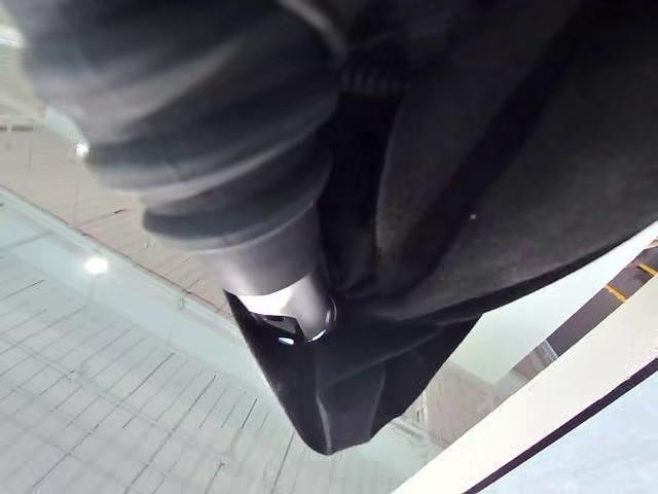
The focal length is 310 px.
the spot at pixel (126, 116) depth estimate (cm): 4
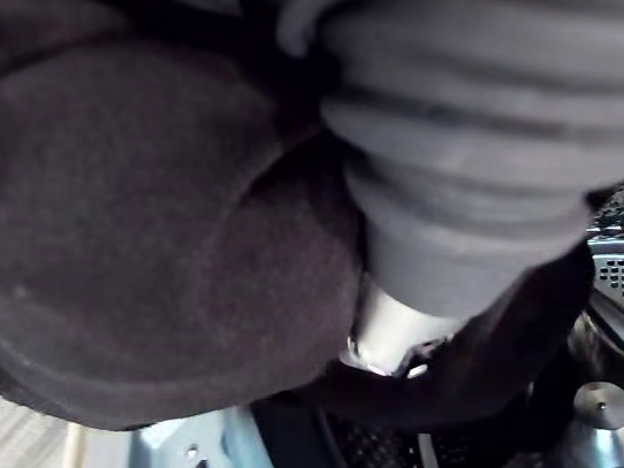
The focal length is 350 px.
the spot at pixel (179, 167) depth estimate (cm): 5
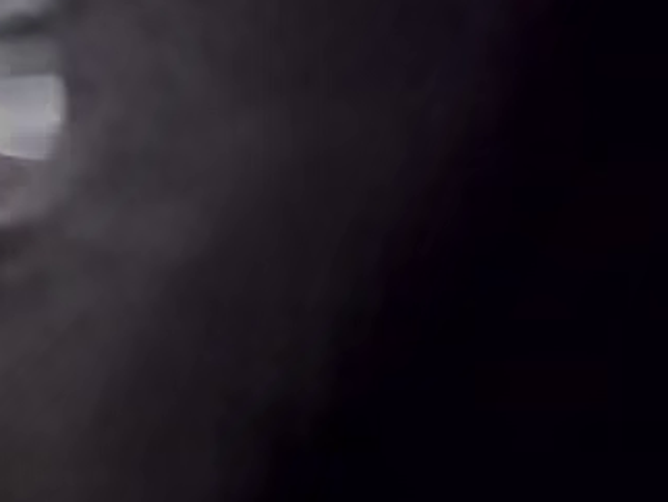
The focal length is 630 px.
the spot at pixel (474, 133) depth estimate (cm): 5
